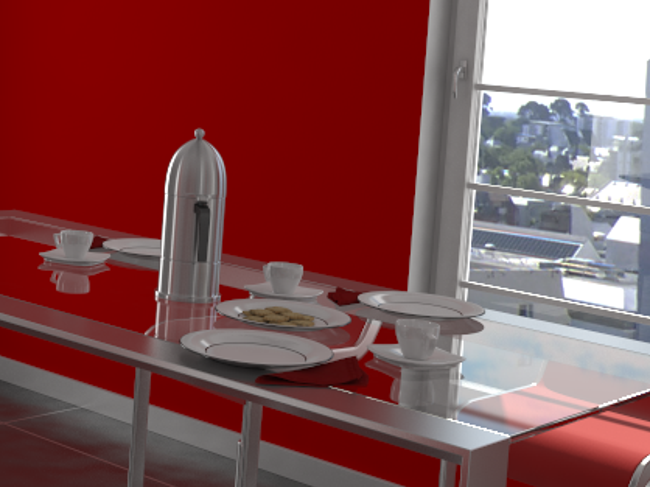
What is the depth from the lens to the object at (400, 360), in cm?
197.3
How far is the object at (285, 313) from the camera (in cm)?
218.9
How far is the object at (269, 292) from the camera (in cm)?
240.8
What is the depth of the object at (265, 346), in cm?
193.4
